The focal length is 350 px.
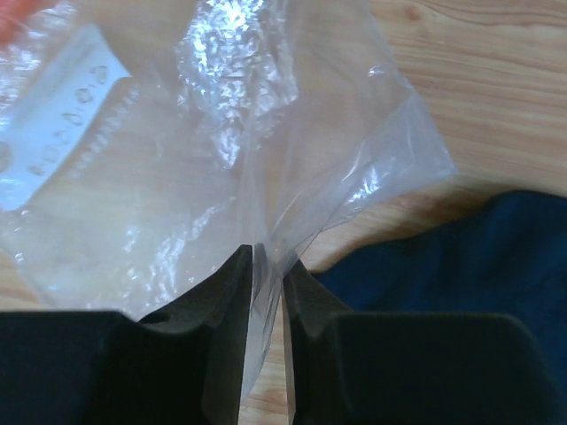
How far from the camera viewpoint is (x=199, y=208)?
24.2 cm

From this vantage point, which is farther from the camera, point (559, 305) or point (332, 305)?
point (559, 305)

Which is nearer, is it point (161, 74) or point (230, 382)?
point (230, 382)

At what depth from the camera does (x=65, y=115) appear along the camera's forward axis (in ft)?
0.74

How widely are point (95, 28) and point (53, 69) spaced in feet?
0.13

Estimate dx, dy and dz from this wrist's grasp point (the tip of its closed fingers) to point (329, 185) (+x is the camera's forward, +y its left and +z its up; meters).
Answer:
(0.088, -0.040, 0.037)

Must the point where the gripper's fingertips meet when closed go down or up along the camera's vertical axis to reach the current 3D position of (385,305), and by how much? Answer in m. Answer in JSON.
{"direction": "down", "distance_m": 0.040}

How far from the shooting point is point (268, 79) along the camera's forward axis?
22.1 cm

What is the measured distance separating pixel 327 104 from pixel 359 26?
5.1 centimetres

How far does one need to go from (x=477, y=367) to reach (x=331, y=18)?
0.742ft

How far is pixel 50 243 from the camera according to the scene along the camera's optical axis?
0.25 metres

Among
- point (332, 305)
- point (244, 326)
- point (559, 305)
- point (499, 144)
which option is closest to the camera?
point (332, 305)

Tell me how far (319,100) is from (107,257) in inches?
7.38

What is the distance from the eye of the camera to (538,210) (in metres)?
0.21

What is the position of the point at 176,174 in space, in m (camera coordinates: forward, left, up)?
(0.237, 0.072, 0.024)

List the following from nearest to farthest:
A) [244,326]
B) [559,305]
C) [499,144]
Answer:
[244,326], [559,305], [499,144]

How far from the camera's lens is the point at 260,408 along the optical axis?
0.28 meters

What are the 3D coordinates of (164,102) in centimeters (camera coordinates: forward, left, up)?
(22.5, 7.6, 7.1)

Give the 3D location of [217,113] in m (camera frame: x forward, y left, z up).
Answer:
(0.227, 0.042, 0.064)

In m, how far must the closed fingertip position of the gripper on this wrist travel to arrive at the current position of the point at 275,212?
0.10

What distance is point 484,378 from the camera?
0.03 m

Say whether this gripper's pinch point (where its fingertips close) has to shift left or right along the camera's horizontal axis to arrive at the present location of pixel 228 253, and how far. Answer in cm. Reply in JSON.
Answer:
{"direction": "left", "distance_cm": 3.2}

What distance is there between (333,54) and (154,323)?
0.661 feet

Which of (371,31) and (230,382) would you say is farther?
(371,31)

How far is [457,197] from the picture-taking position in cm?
24.0

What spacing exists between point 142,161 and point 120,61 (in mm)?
64

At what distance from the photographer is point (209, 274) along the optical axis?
254mm
